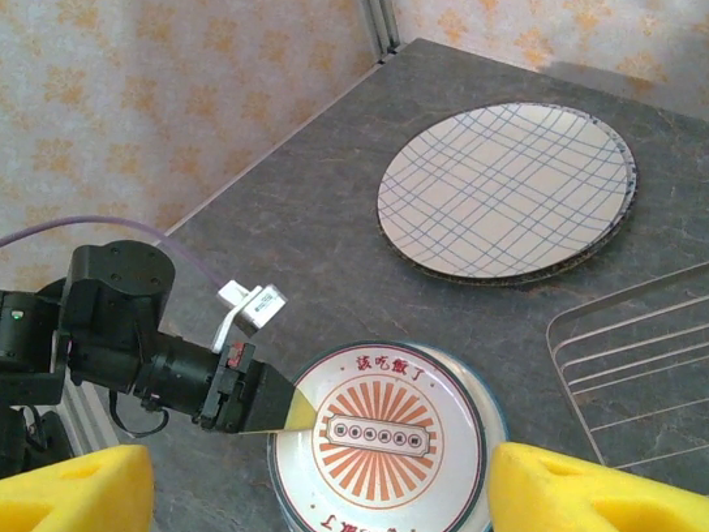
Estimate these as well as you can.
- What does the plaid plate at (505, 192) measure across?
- 26.1 centimetres
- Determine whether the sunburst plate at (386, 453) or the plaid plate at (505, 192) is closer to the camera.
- the sunburst plate
